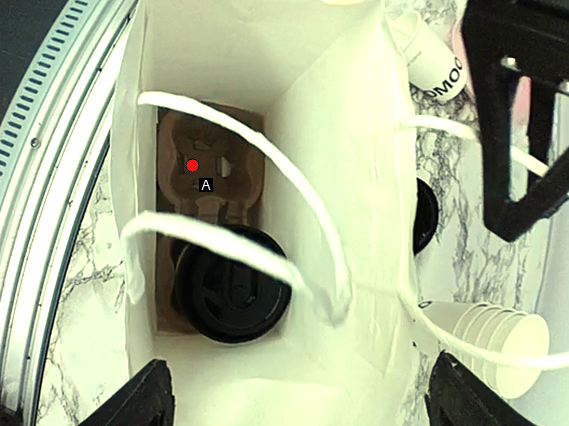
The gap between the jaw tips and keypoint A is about 30.4 centimetres.
